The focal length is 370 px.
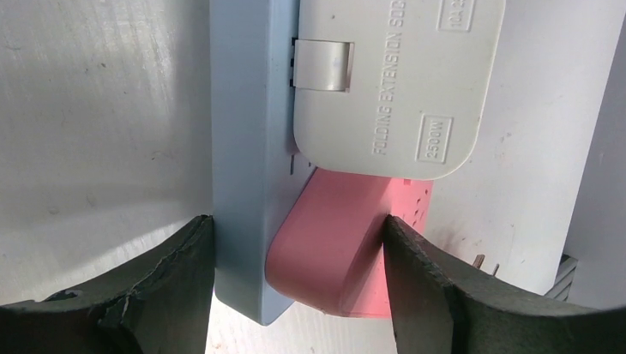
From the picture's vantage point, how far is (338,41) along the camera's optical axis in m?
0.116

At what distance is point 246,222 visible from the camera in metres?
0.133

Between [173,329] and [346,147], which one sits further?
[346,147]

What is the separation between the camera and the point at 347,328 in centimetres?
24.6

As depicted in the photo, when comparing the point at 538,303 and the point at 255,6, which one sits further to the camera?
the point at 255,6

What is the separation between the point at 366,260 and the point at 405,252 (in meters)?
0.022

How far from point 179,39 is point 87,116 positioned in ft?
0.139

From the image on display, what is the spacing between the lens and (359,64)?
115 mm

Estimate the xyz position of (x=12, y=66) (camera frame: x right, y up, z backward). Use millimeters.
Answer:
(-94, 35, -120)

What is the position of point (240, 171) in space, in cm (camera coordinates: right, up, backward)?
(-2.5, 0.2, -13.5)

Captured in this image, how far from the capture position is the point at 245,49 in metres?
0.122

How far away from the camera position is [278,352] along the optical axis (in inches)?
8.55

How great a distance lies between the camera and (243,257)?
0.136 meters

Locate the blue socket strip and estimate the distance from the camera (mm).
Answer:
(242,124), 132 mm

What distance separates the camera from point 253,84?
0.125m

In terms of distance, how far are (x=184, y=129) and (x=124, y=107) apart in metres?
0.022

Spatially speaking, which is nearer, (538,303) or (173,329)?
(538,303)
